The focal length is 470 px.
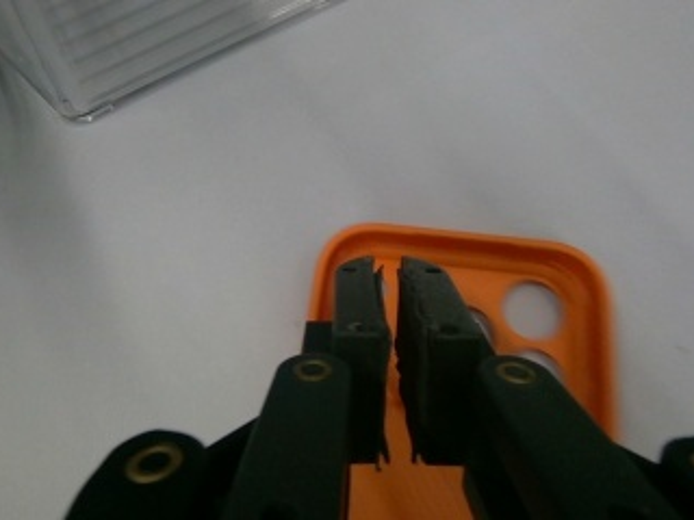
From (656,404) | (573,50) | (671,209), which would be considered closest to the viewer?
(656,404)

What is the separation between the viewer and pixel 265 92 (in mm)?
166

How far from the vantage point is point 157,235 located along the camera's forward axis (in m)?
0.15

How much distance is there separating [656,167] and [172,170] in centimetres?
15.7

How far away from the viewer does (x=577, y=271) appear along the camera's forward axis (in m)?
0.14

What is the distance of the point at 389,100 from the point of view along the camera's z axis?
0.16 m

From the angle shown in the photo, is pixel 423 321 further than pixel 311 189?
No

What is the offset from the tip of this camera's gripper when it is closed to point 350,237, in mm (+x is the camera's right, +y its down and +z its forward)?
(-6, -13, 27)

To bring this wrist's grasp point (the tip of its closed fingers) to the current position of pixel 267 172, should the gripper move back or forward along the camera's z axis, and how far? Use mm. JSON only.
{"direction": "forward", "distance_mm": 41}

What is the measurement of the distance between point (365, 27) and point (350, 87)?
0.03m

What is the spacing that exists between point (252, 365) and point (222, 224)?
0.149 ft

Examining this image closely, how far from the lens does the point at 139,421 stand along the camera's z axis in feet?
0.41

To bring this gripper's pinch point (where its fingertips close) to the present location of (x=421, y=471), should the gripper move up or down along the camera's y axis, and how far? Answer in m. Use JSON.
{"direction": "down", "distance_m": 0.047}

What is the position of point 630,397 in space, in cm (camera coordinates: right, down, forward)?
(7.5, 3.7, 12.5)

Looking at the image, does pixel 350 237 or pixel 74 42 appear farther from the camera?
pixel 74 42

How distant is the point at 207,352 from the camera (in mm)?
133

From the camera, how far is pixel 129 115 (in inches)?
6.46

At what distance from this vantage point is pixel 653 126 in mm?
156

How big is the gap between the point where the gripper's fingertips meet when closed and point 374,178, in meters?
0.05

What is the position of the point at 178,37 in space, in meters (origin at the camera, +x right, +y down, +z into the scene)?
(-0.064, -0.084, 0.176)

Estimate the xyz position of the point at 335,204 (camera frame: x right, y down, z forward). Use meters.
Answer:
(-0.004, -0.017, 0.149)

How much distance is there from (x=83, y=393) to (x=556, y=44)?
19.3 cm

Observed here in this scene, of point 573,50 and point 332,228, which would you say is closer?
point 332,228

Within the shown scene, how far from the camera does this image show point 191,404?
0.419 feet

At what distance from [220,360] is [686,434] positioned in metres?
0.12

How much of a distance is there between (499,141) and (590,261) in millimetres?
49

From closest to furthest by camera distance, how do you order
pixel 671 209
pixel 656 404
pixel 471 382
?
pixel 471 382, pixel 656 404, pixel 671 209
